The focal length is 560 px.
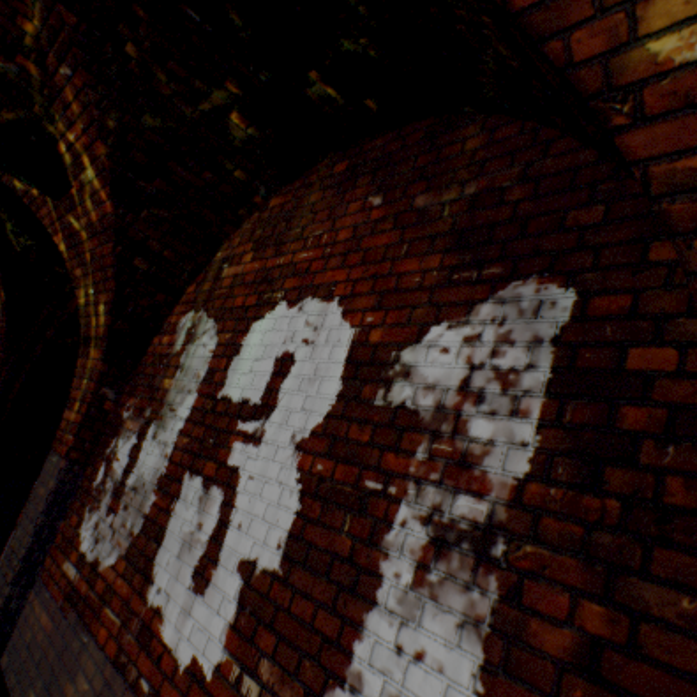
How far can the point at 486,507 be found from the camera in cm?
188

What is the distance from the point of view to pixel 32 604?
13.7 feet

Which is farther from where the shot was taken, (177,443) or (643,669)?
(177,443)

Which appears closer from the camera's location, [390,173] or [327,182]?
[390,173]

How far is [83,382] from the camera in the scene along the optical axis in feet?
15.5

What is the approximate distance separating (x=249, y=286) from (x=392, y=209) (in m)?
1.27

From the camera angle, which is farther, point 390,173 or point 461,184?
point 390,173

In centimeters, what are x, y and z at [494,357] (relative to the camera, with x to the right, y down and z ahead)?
(53, 3, 211)

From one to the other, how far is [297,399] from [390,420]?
68 centimetres

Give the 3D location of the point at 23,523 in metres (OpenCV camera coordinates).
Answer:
(-2.71, 1.45, 4.54)

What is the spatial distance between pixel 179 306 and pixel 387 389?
108 inches

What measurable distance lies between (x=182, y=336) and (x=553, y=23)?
11.2 ft

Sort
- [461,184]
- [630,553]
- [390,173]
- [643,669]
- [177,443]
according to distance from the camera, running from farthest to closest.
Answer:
1. [177,443]
2. [390,173]
3. [461,184]
4. [630,553]
5. [643,669]

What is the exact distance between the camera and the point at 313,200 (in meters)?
3.67

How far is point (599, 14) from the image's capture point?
4.62 ft

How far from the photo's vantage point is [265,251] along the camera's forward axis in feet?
12.7

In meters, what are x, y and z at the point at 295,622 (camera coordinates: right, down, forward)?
(-0.22, 1.08, 2.25)

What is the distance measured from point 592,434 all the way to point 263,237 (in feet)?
9.22

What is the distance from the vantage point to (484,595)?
1.76 metres

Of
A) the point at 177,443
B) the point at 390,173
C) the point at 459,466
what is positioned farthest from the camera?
the point at 177,443

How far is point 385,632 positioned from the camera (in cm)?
194

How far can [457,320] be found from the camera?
91.2 inches

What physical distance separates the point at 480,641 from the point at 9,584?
404 cm
